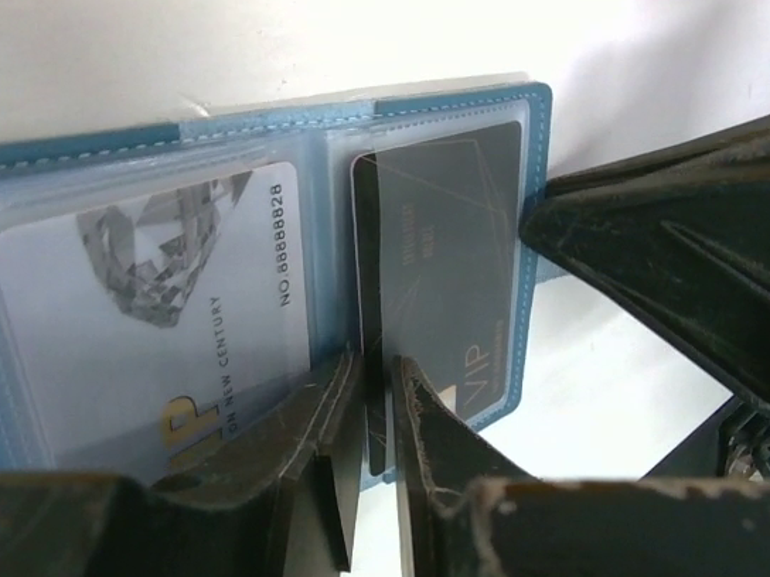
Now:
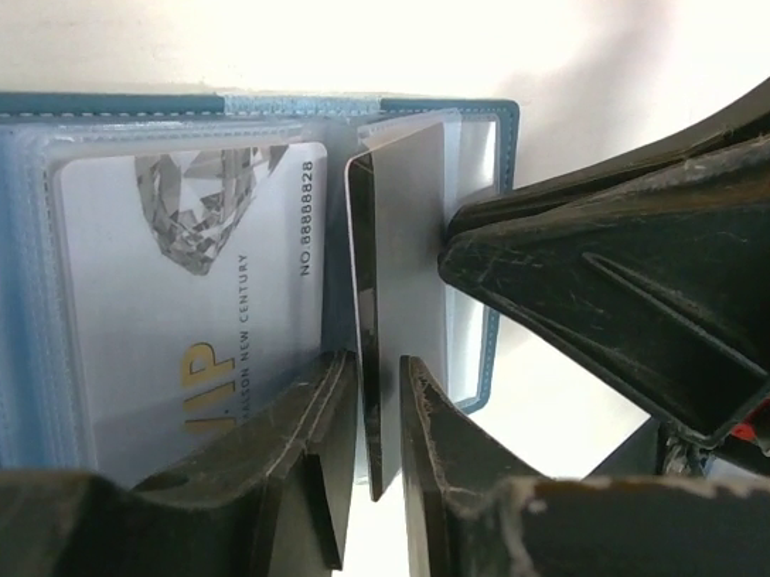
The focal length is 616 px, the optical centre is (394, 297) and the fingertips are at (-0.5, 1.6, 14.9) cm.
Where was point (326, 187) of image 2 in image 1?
[304, 205]
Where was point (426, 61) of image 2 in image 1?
[433, 51]
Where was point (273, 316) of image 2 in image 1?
[256, 349]
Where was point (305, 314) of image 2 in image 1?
[289, 344]
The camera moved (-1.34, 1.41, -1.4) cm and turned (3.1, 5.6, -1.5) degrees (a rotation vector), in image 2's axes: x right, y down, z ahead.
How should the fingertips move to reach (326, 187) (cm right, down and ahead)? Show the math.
Same point in image 1: (304, 205)
Lens distortion: small
With the camera's turn undone = (304, 205) rotated by (-3.1, -5.6, 1.5) degrees = (244, 234)
Shift in x = 244 - 326 = -82 px
Pixels from centre = 244 - 394 = -150 px
Depth = (focal length × move right - pixels from centre × move ahead) / shift = (616 × (-1.34) - (-150) × (-1.4)) / (-82) = (-825.44 - 210) / (-82) = -1035.44 / (-82) = 12.6 cm
Right of the camera = (x - centre x) × depth / focal length = (326 - 394) × 12.6 / 616 = -1.4 cm
Down from the camera = (y - centre y) × depth / focal length = (187 - 297) × 12.6 / 616 = -2.2 cm
From the fingertips = (right, down, depth) - fingertips = (-1.4, -2.2, 12.6) - (-0.5, 1.6, 14.9) = (-0.9, -3.8, -2.3) cm
Would the fingertips close on that exact spot? no
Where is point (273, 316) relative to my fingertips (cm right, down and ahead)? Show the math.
Same point in image 1: (256, 349)
Lens distortion: small
With the camera's turn undone = (256, 349) rotated by (-3.1, -5.6, 1.5) degrees = (188, 380)
Shift in x = 188 - 273 = -85 px
Pixels from centre = 188 - 394 = -206 px
Depth = (focal length × move right - pixels from centre × move ahead) / shift = (616 × (-1.34) - (-206) × (-1.4)) / (-85) = (-825.44 - 288.4) / (-85) = -1113.84 / (-85) = 13.1 cm
Right of the camera = (x - centre x) × depth / focal length = (273 - 394) × 13.1 / 616 = -2.6 cm
Down from the camera = (y - centre y) × depth / focal length = (316 - 297) × 13.1 / 616 = 0.4 cm
From the fingertips = (right, down, depth) - fingertips = (-2.6, 0.4, 13.1) - (-0.5, 1.6, 14.9) = (-2.1, -1.2, -1.8) cm
Would the fingertips close on that exact spot? no
